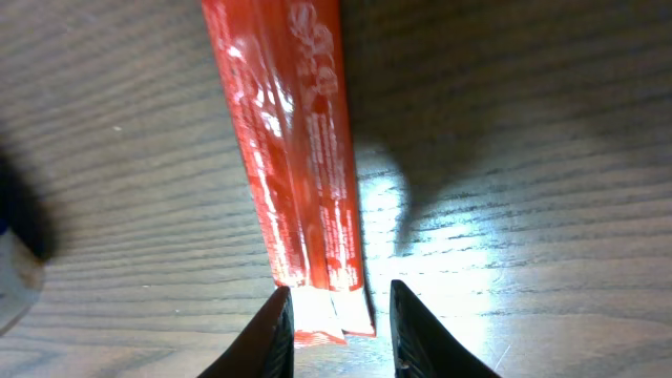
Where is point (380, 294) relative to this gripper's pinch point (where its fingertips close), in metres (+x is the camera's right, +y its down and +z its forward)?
(0.016, 0.001, 0.020)

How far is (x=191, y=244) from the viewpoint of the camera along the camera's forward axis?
0.395ft

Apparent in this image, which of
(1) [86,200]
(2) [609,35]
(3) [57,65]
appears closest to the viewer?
(2) [609,35]

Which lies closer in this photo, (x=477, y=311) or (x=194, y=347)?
(x=477, y=311)

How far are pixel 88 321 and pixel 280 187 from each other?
0.14 m

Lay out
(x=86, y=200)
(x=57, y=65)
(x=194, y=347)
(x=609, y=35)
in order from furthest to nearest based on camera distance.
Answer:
1. (x=194, y=347)
2. (x=86, y=200)
3. (x=57, y=65)
4. (x=609, y=35)

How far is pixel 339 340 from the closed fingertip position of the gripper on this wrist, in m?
0.04

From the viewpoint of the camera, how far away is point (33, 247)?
0.14 m

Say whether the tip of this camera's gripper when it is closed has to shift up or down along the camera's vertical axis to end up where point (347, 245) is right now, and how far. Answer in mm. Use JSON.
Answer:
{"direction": "up", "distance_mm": 18}

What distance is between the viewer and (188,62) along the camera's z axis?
0.09 m

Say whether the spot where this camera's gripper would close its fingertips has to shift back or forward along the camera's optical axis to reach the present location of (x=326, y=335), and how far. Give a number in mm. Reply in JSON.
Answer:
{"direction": "forward", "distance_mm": 26}

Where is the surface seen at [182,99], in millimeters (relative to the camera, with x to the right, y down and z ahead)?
(-41, -24, 93)

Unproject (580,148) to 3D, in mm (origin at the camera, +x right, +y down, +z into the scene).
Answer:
(58, -9, 79)

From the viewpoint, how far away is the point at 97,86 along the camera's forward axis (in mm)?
96

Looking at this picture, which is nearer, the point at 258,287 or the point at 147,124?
the point at 147,124

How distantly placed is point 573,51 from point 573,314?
0.257 ft

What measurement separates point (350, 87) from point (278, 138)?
0.02m

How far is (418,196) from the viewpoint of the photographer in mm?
94

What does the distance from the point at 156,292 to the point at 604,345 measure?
6.34 inches

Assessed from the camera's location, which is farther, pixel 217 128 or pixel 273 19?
pixel 217 128

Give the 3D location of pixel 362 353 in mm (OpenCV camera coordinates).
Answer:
(12, 64, 132)

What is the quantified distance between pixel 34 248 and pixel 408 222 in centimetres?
15.2

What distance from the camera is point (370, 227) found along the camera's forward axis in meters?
0.10

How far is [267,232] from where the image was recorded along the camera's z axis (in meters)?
0.10

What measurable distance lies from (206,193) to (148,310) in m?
0.07

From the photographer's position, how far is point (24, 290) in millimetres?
117

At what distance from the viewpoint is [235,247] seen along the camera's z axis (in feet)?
0.38
